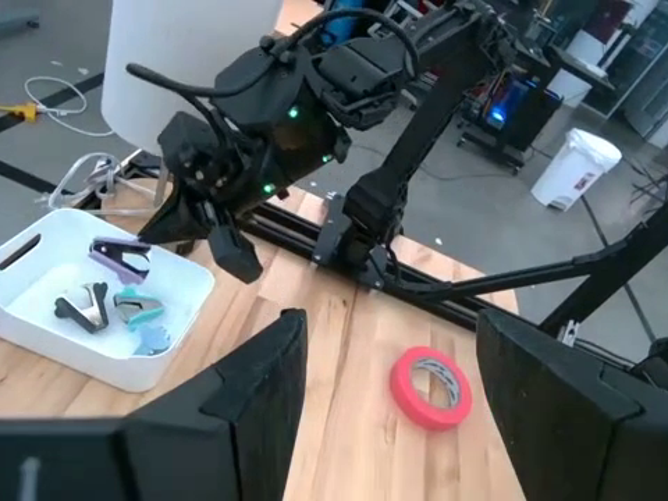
Find the difference in distance from the camera, the point at (658, 89) versus the point at (593, 198).
1: 5.4 feet
2: 2.4 feet
3: 3.6 feet
4: 1.6 feet
Answer: 2
Is the point at (434, 196) further away from the camera than the point at (594, 185)?
1: Yes
2: No
Answer: 2
Looking at this photo, what's the depth of the point at (512, 241)?
1: 5.5 feet
2: 17.5 feet
3: 9.8 feet
4: 3.1 feet
Answer: 3
Looking at this photo, is the point at (419, 223) or the point at (581, 407) farther from where the picture was taken?
1: the point at (581, 407)
2: the point at (419, 223)
Answer: 2
The point at (419, 223) from the point at (594, 185), distance?
1: 5.0 feet
2: 10.1 feet
3: 20.4 feet
4: 41.3 feet
Answer: 2
Q: distance between the point at (658, 89) and the point at (512, 241)?
1: 12.4 feet
2: 18.5 feet
3: 8.4 feet
Answer: 1
